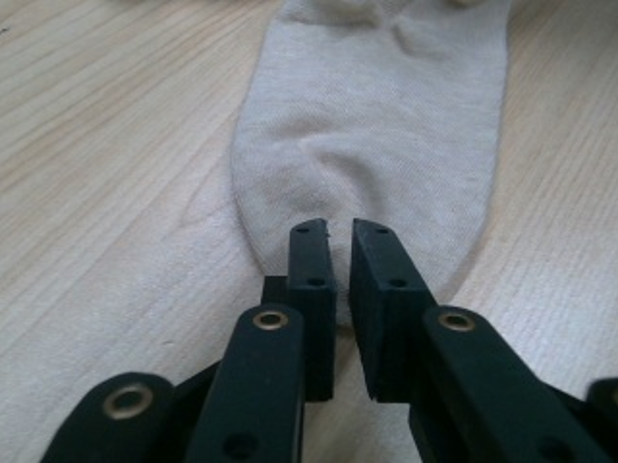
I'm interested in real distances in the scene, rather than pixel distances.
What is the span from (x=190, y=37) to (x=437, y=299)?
5.04 inches

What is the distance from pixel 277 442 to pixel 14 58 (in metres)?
0.164

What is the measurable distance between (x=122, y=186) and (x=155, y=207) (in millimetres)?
13

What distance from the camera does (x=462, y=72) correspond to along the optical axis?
5.47 inches

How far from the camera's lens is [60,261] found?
0.113 metres

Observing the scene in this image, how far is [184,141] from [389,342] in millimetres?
93

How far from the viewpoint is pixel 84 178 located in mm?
125

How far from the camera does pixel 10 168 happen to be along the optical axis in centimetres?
12.5

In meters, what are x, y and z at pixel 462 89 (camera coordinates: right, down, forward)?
(0.049, -0.045, 0.134)

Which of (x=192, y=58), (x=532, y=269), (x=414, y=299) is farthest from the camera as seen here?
(x=192, y=58)

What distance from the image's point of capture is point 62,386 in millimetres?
99

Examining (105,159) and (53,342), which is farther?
(105,159)

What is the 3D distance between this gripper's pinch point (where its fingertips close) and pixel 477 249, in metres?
0.041

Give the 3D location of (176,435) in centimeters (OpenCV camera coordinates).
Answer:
(-1.8, 2.8, 5.7)

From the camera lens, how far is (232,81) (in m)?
0.146

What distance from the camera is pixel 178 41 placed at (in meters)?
0.153

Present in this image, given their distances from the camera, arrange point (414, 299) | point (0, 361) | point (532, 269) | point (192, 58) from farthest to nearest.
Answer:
point (192, 58) > point (532, 269) > point (0, 361) > point (414, 299)

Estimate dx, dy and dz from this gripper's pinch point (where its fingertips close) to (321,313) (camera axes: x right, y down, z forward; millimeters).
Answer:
(-4, 7, -40)

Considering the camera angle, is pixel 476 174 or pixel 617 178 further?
pixel 617 178

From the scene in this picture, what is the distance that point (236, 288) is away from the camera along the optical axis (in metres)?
0.113

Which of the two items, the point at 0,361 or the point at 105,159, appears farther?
the point at 105,159

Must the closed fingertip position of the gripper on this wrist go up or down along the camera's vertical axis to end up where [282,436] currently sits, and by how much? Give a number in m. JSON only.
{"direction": "down", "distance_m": 0.016}

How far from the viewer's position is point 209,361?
4.10 inches

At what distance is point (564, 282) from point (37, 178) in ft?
0.518

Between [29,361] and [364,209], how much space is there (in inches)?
3.59

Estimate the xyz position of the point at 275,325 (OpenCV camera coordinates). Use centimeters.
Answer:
(-0.5, 1.5, 6.7)

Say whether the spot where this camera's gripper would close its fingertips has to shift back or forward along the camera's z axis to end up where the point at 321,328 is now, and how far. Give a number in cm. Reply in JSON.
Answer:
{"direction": "back", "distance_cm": 4.0}
